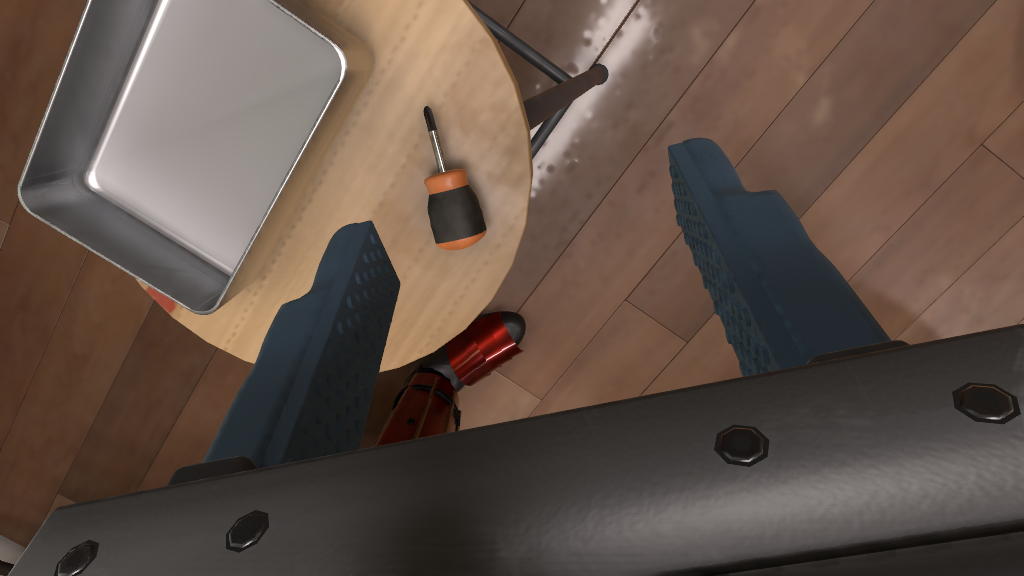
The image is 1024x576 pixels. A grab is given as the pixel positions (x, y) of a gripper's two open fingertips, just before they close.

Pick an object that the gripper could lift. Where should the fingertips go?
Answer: [[411, 186], [482, 164]]

